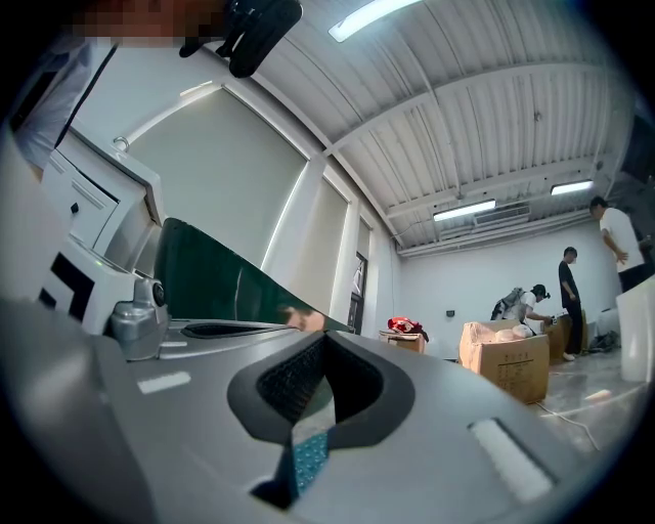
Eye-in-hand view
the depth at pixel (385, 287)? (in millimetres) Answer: about 2758 millimetres
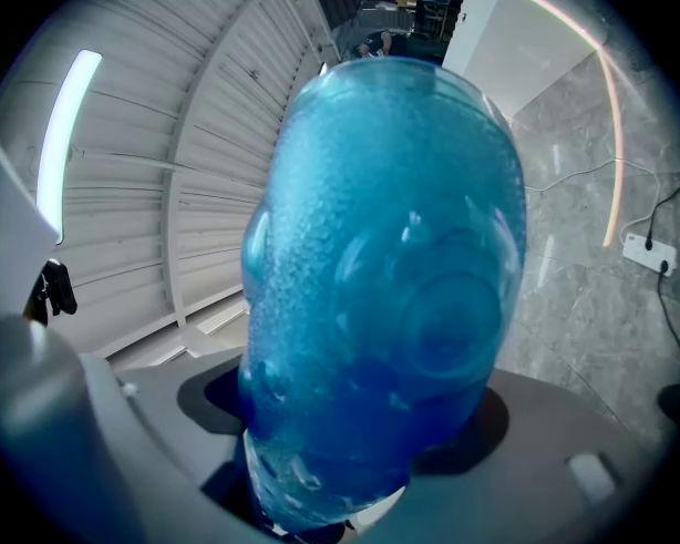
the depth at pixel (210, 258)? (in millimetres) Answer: about 1927 millimetres
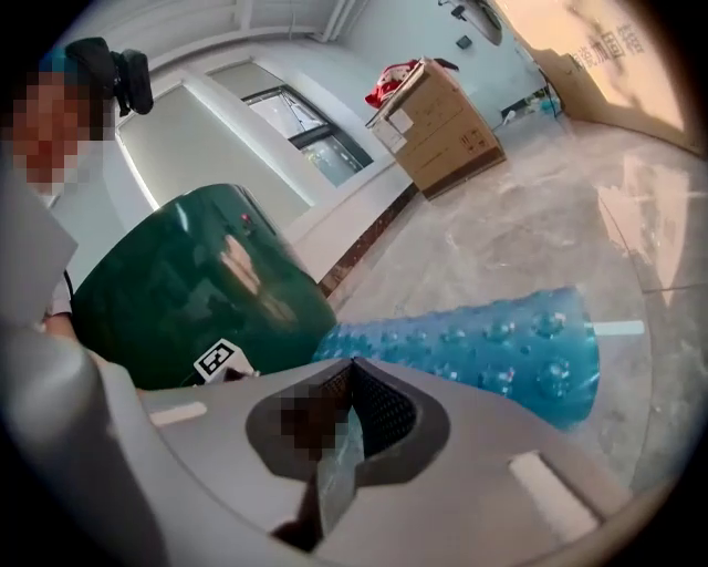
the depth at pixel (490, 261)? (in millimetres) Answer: about 262 millimetres
